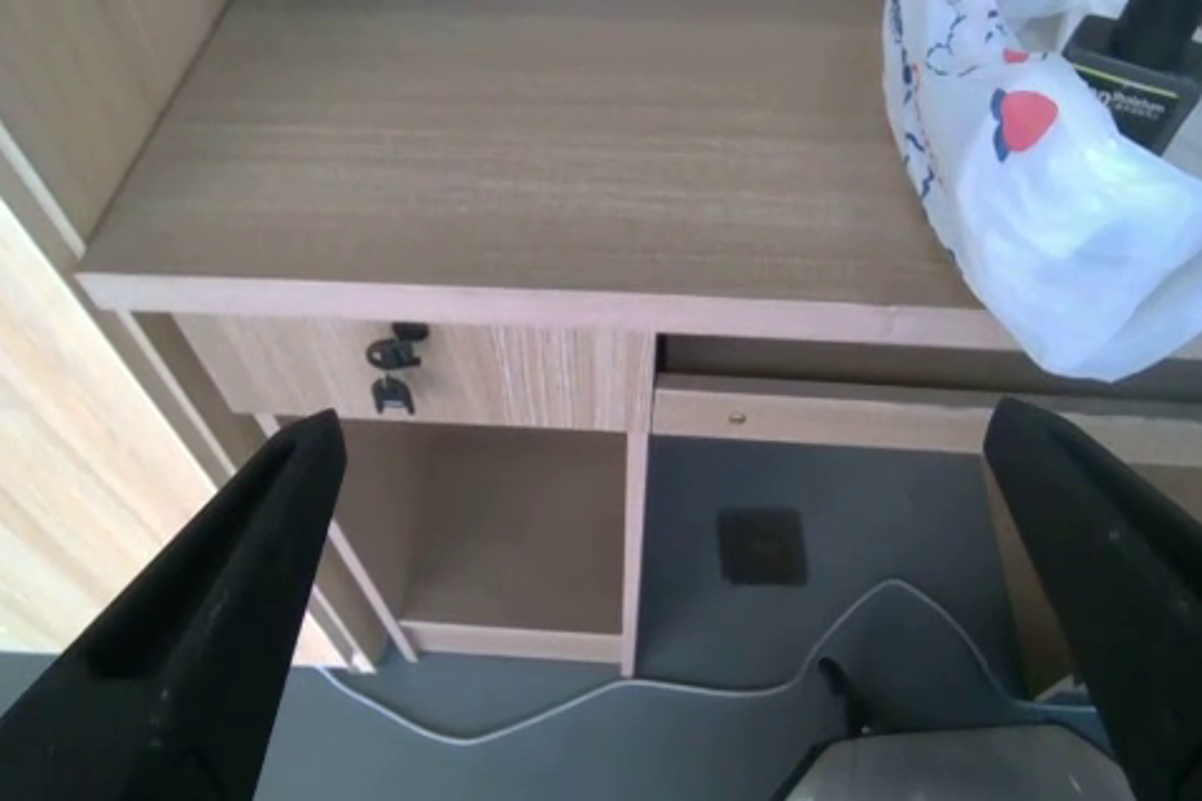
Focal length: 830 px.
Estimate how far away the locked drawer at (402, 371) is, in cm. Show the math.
Physical span ≈ 27.6 cm
Edge pixels: (206, 364), (651, 382)
Span in pixels = √((651 - 206)² + (382 - 364)²) = 445 px
Depth = focal length · physical span / span in pixels = 830 · 27.6 / 445 = 51.5 cm
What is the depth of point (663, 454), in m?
1.184
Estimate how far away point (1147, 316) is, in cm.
36.9
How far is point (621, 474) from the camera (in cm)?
103.4
